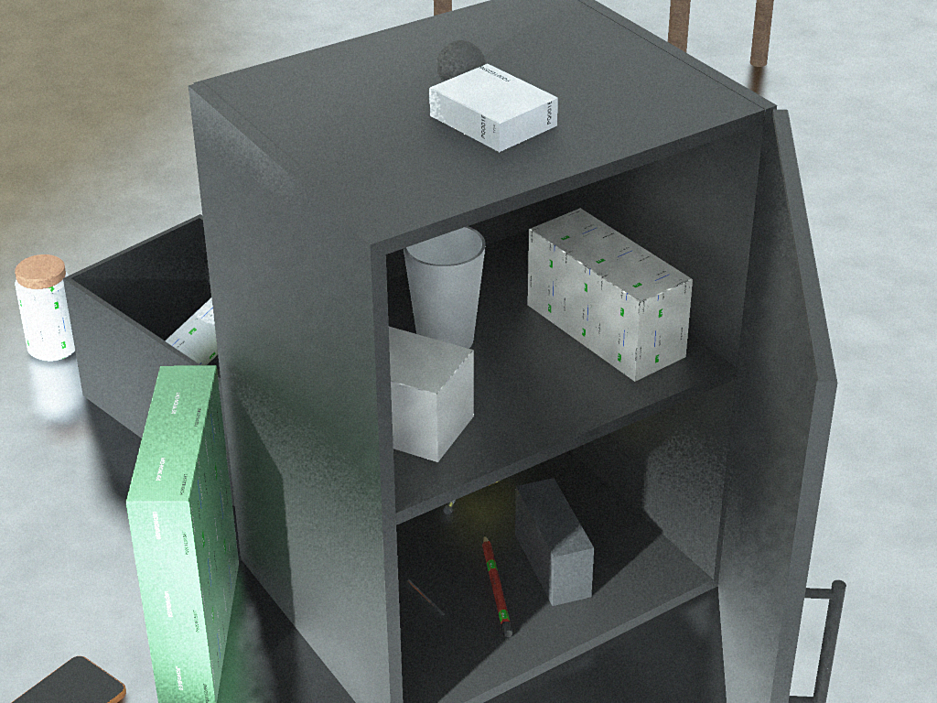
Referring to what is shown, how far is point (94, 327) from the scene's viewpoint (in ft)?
6.400

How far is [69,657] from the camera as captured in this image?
67.01 inches

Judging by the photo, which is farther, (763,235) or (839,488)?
(839,488)

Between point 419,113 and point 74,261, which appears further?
point 74,261

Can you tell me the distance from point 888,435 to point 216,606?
0.825 metres

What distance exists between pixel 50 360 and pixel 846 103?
4.295ft

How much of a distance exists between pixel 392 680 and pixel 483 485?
0.212 meters

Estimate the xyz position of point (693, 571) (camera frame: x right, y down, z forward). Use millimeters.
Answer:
(236, 232, 1781)

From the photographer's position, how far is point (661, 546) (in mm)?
1813

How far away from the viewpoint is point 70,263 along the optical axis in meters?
2.297

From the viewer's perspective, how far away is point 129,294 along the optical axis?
2.033 meters

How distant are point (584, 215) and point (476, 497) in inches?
14.97

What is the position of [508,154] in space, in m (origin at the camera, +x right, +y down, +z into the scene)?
(0.033, -0.162, 1.389)

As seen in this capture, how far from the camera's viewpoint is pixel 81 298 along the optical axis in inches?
76.50

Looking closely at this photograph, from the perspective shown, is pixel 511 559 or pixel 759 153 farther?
pixel 511 559

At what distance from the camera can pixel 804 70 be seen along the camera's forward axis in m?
2.758

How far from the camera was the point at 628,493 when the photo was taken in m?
1.864
